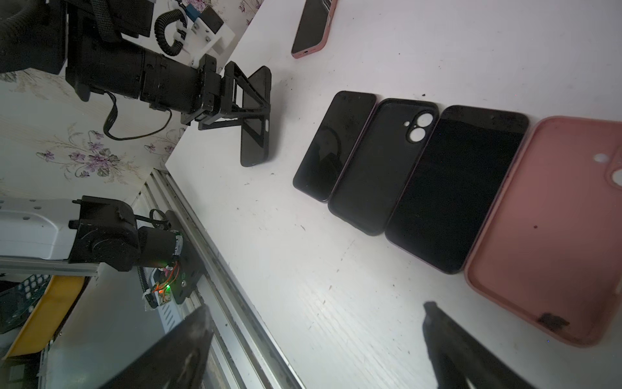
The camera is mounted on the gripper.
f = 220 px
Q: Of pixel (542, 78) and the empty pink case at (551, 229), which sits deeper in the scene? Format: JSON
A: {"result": "pixel (542, 78)"}
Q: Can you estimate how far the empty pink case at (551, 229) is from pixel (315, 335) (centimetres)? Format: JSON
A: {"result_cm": 22}
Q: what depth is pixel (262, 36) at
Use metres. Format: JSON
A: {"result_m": 0.52}
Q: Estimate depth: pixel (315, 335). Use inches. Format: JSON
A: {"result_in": 9}
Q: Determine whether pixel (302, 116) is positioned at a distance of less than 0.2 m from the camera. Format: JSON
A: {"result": false}
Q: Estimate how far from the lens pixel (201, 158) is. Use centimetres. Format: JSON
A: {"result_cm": 49}
